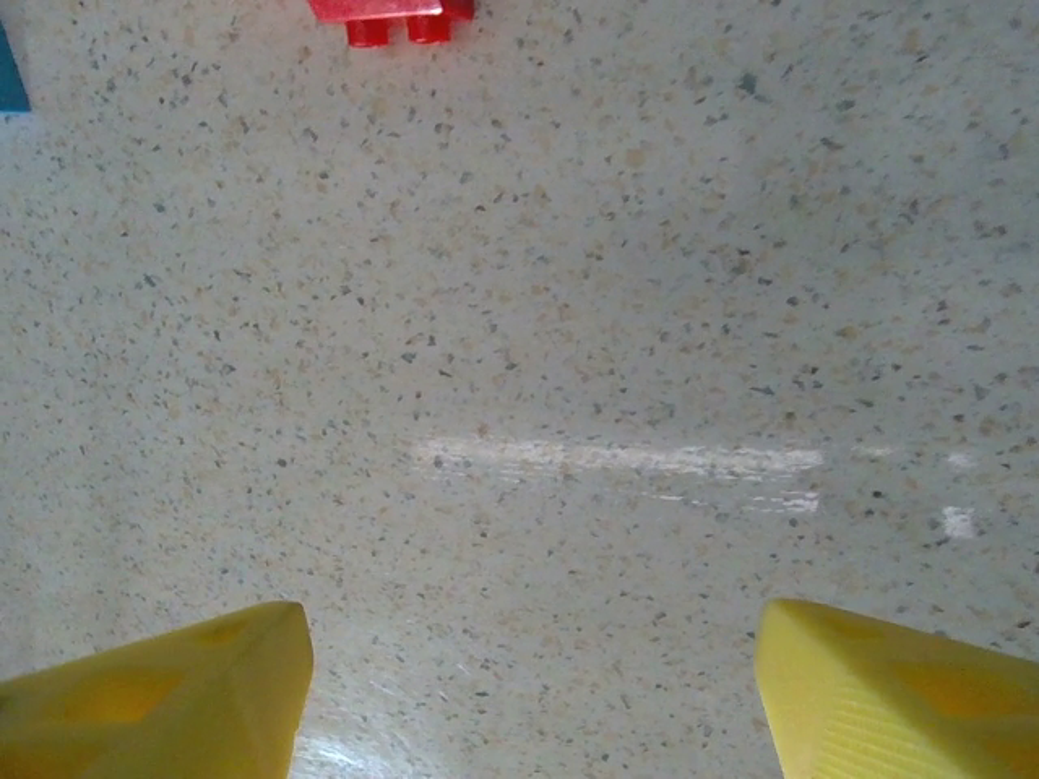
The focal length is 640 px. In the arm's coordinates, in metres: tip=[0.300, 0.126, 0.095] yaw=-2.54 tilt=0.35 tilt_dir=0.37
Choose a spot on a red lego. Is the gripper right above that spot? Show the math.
Red lego: pixel (362, 25)
Going straight down, the gripper lands at: (638, 413)
Error right in the image ≈ -0.064 m
Error up in the image ≈ 0.092 m
Image right, in the arm's axes = (cos(yaw), sin(yaw)) = (cos(-2.54), sin(-2.54)) = (-0.824, -0.566)
Image up, in the arm's axes = (-sin(yaw), cos(yaw)) = (0.566, -0.824)
Move = error right · image right + error up · image up = -0.064 · (-0.824, -0.566) + 0.092 · (0.566, -0.824) = (0.105, -0.040) m
Target = tip + move = (0.300, 0.126) + (0.105, -0.040) = (0.405, 0.086) m
Distance to move = √(0.105² + (-0.040)²) = 0.112 m
Lined up (within 0.02 m)? 0.112 ≥ 0.02, so no
